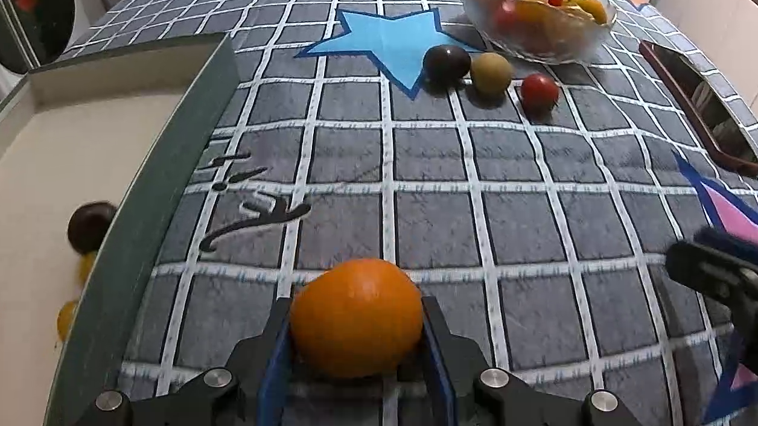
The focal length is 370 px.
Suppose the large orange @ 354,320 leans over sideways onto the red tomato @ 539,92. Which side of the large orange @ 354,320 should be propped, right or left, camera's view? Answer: right
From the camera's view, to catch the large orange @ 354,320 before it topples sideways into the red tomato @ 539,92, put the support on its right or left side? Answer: right
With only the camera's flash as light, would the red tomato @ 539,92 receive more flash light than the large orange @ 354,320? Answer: no
